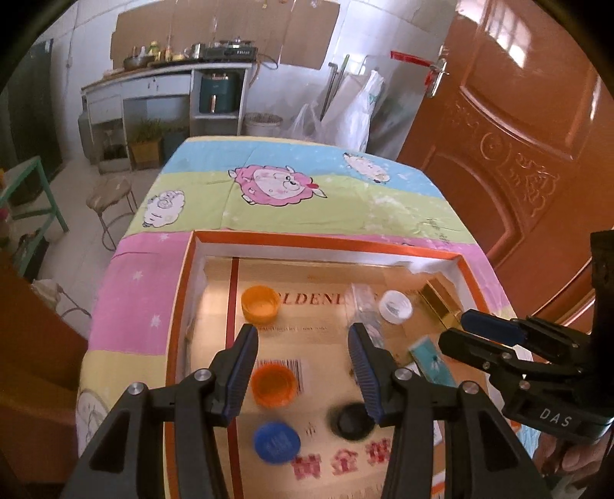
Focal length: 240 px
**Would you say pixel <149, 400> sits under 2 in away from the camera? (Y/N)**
N.

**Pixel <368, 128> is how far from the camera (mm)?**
1130 mm.

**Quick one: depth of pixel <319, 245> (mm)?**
211 mm.

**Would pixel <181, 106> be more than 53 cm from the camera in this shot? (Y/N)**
Y.

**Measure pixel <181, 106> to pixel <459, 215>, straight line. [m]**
1.791 m.

